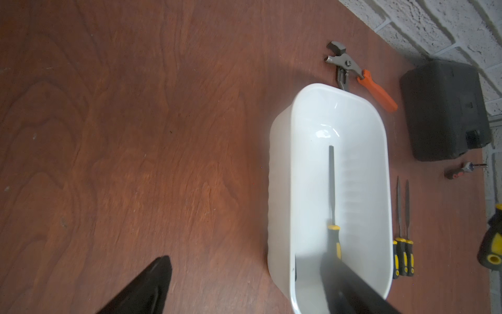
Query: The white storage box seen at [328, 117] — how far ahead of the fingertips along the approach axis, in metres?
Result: I'd say 0.207 metres.
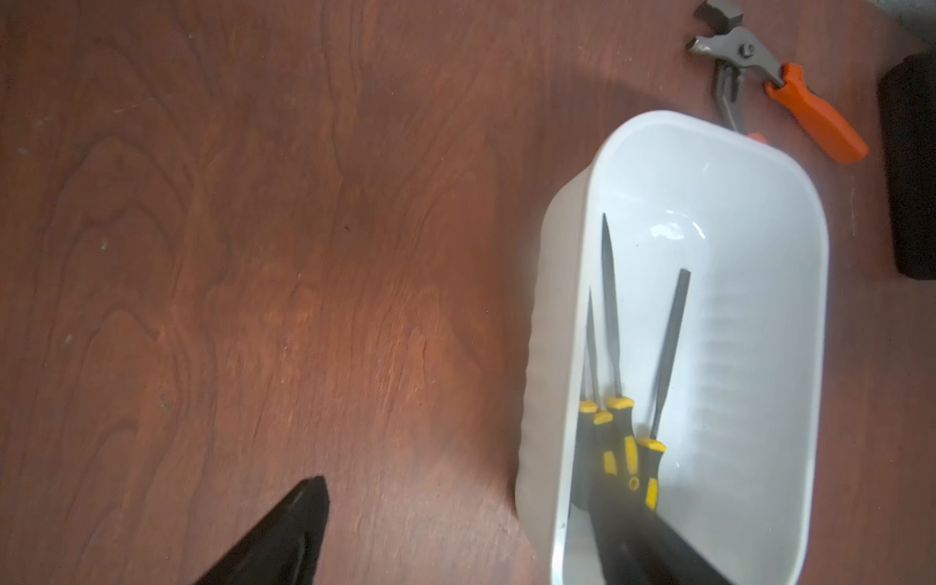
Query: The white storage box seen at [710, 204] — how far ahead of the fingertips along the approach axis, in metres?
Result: I'd say 0.178 metres.
